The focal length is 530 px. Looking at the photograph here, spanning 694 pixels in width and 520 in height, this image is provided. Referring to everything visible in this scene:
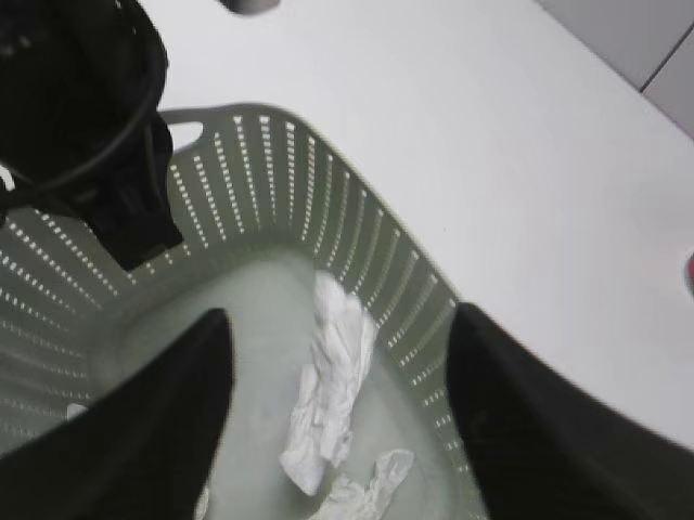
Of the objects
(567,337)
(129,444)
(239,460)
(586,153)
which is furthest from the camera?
(586,153)

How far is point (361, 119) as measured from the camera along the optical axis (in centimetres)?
40.7

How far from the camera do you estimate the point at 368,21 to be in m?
0.468

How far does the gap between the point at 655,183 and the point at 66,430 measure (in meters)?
0.405

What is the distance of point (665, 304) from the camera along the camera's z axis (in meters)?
0.330

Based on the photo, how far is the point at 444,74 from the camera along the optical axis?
43.5cm

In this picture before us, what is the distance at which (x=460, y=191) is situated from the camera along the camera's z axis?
1.226ft

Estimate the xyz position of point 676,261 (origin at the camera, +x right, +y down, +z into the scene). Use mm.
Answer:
(211, 14, 347)

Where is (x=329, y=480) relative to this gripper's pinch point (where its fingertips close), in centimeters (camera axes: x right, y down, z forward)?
(-0.9, 9.7, 15.1)

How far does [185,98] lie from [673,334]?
373mm

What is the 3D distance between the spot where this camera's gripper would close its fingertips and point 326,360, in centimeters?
17.5

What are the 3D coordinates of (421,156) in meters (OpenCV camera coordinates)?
(0.053, -0.061, 0.389)

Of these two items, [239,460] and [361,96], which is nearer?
[239,460]

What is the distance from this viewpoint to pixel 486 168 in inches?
15.17

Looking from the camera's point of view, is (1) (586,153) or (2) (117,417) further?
(1) (586,153)

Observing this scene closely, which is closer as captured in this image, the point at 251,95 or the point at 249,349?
the point at 249,349

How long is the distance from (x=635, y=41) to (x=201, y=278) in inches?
14.40

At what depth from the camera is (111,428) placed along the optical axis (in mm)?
74

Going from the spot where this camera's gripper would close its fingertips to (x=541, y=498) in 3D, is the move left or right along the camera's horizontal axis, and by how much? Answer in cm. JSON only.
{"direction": "right", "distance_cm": 2.7}

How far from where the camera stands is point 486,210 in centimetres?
36.5

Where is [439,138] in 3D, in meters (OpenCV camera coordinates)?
(0.068, -0.077, 0.399)

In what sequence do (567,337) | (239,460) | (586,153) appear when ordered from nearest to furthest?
1. (239,460)
2. (567,337)
3. (586,153)

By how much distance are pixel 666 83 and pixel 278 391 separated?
359 millimetres

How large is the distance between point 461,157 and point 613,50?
16.5 centimetres

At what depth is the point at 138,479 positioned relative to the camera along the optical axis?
0.221 ft

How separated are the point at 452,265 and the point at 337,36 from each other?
23.6 centimetres

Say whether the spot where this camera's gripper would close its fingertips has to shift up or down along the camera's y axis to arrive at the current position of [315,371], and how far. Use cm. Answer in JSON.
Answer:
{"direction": "down", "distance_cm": 4.7}
